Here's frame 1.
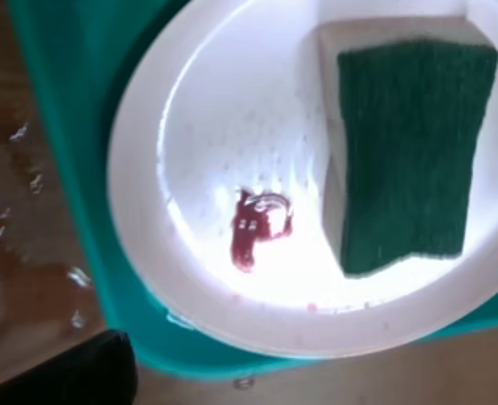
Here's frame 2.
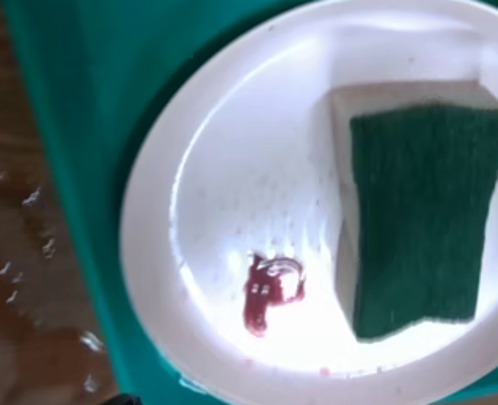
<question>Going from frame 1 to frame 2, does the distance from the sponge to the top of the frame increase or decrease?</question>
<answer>increase</answer>
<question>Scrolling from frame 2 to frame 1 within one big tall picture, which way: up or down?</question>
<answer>down</answer>
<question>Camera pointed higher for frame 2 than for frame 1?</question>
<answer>yes</answer>
